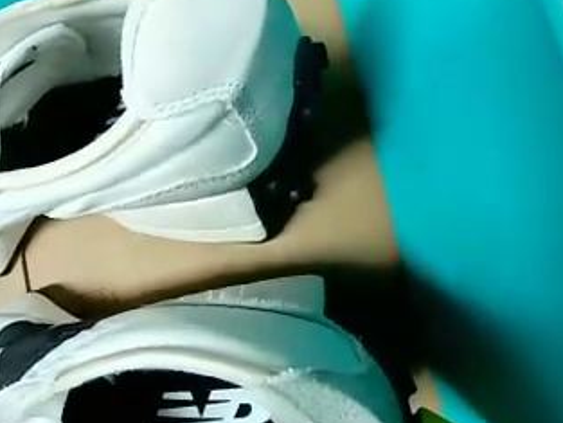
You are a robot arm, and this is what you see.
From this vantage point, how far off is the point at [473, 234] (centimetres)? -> 8.8
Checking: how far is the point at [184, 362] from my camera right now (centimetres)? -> 8.1
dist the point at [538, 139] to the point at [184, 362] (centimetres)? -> 8.7
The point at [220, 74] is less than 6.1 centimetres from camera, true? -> no
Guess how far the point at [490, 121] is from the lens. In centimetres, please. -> 6.9
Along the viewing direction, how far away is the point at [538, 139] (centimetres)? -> 5.3
